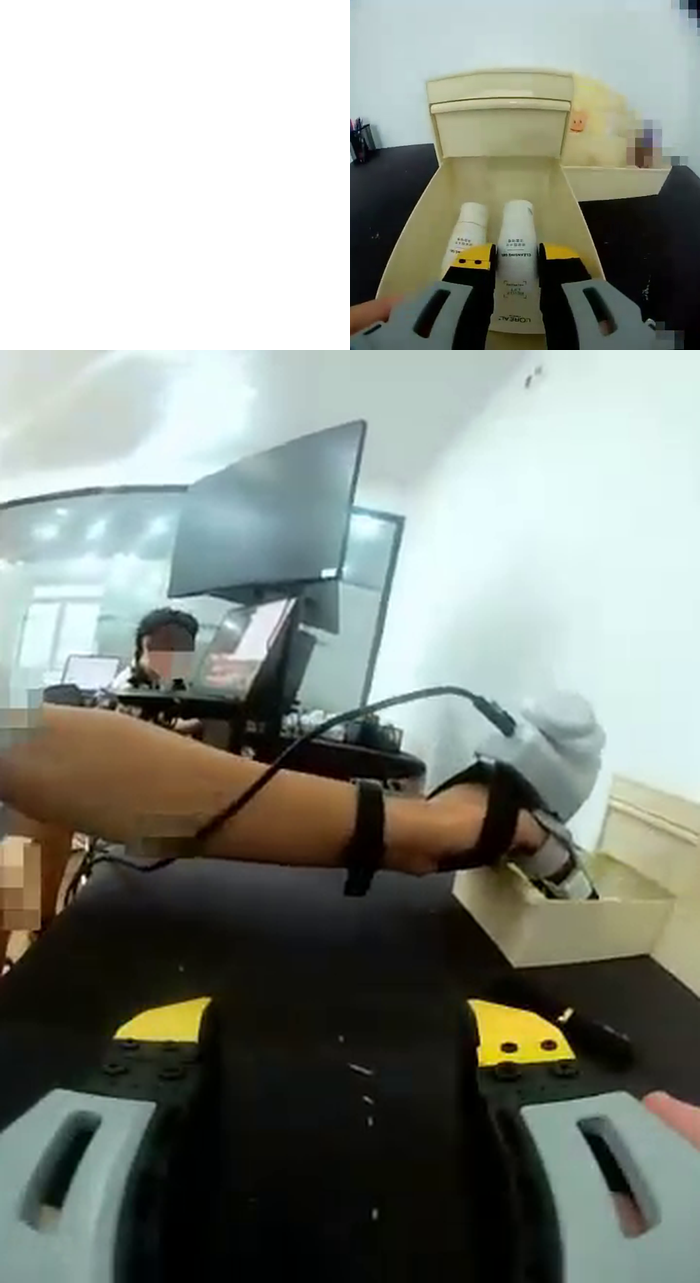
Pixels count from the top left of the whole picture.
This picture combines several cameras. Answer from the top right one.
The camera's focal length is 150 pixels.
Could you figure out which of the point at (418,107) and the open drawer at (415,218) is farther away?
point at (418,107)
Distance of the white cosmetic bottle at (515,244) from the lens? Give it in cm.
9.8
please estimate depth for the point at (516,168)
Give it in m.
0.161
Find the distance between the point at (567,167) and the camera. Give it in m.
0.162
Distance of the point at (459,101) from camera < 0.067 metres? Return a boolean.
False
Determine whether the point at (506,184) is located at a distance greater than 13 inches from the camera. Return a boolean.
False
